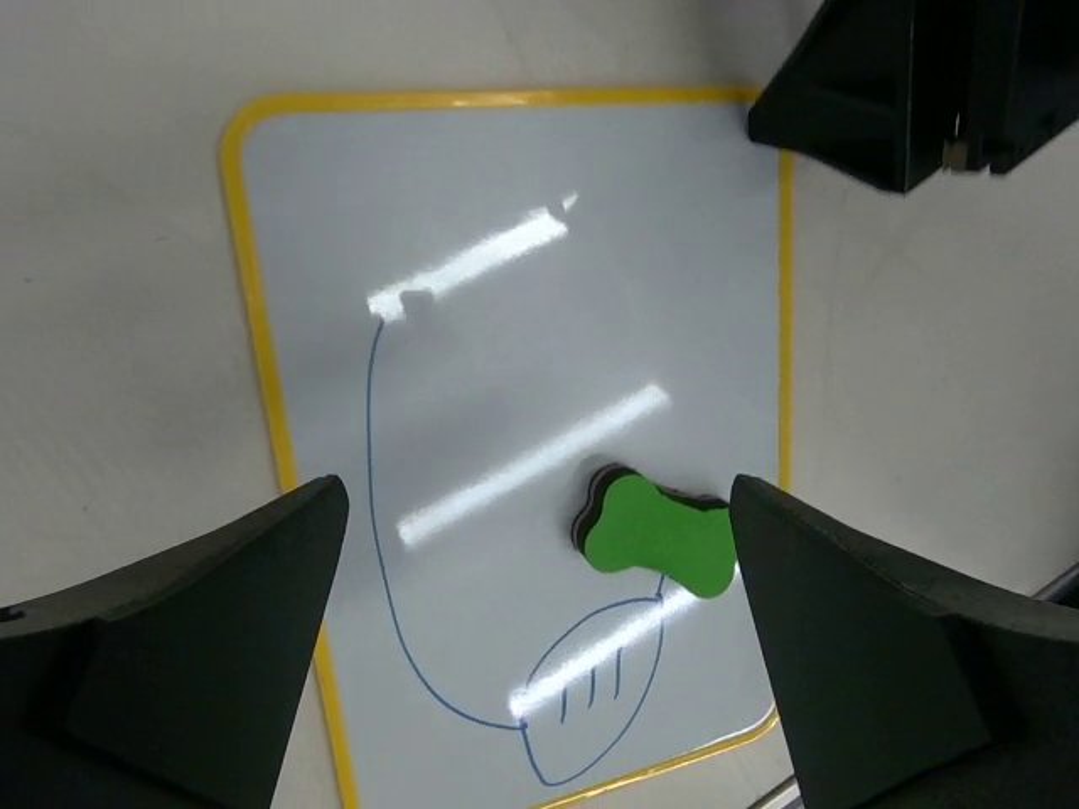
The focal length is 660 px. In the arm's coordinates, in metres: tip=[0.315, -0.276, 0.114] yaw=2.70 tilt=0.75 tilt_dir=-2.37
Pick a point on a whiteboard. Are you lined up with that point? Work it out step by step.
Whiteboard: pixel (511, 290)
Going straight down, the gripper lands at: (458, 411)
Offset right in the image ≈ 0.021 m
Offset up in the image ≈ 0.044 m
Image right, in the arm's axes = (cos(yaw), sin(yaw)) = (cos(2.70), sin(2.70)) = (-0.904, 0.427)
Image up, in the arm's axes = (-sin(yaw), cos(yaw)) = (-0.427, -0.904)
Move = offset right · image right + offset up · image up = 0.021 · (-0.904, 0.427) + 0.044 · (-0.427, -0.904) = (-0.038, -0.031) m
Target = tip + move = (0.315, -0.276) + (-0.038, -0.031) = (0.277, -0.307) m
Distance to move = √((-0.038)² + (-0.031)²) = 0.049 m
Lined up (within 0.02 m)? 0.049 ≥ 0.02, so no
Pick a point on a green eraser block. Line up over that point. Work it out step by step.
Green eraser block: pixel (634, 523)
Going straight down, the gripper lands at: (458, 411)
Offset right in the image ≈ 0.067 m
Offset up in the image ≈ -0.047 m
Image right, in the arm's axes = (cos(yaw), sin(yaw)) = (cos(2.70), sin(2.70)) = (-0.904, 0.427)
Image up, in the arm's axes = (-sin(yaw), cos(yaw)) = (-0.427, -0.904)
Move = offset right · image right + offset up · image up = 0.067 · (-0.904, 0.427) + (-0.047) · (-0.427, -0.904) = (-0.040, 0.071) m
Target = tip + move = (0.315, -0.276) + (-0.040, 0.071) = (0.275, -0.205) m
Distance to move = √((-0.040)² + 0.071²) = 0.081 m
Lined up already (within 0.02 m)? 0.081 ≥ 0.02, so no
